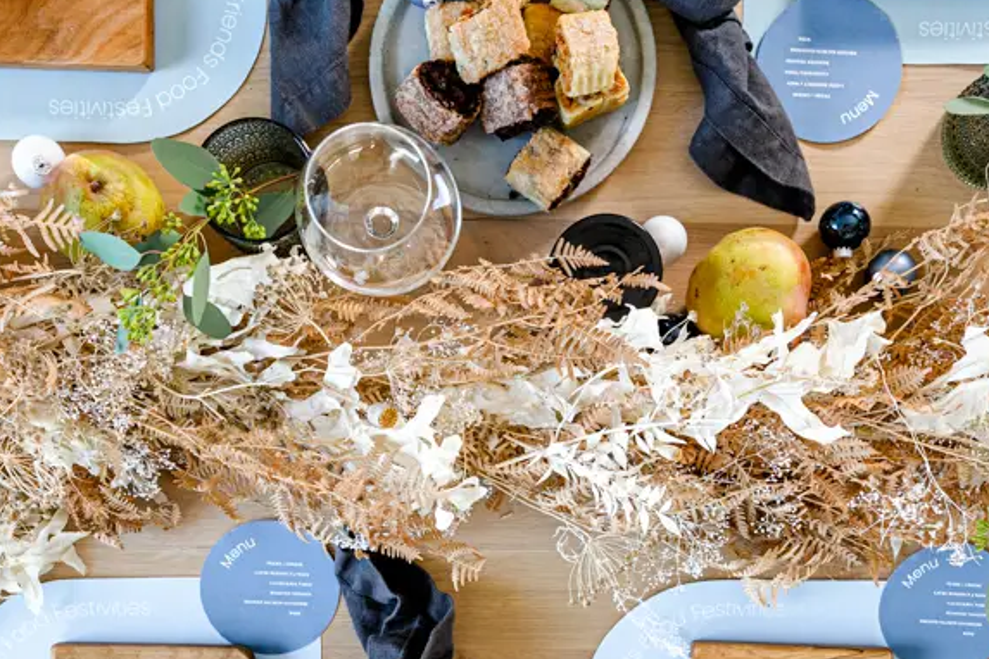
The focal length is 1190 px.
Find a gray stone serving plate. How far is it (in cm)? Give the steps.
Location: (477, 142)
Edge pixels: (377, 28), (649, 107)
Size in the image = √((649 − 377)² + (107 − 28)²) = 283 px
Physical size ≈ 18.9 cm
Distance = focal length × physical size ÷ size in the image = 1190 × 18.9 ÷ 283 = 79.5 cm
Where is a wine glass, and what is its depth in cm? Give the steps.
Location: (378, 209)
Edge pixels: (347, 126), (408, 292)
Size in the image = √((408 − 347)² + (292 − 126)²) = 177 px
Physical size ≈ 10.5 cm
Distance = focal length × physical size ÷ size in the image = 1190 × 10.5 ÷ 177 = 70.6 cm
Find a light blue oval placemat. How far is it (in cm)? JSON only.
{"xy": [183, 11], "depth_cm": 80.2}
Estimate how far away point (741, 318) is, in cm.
75.4
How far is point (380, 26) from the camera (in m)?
0.794
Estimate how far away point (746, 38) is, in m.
0.788
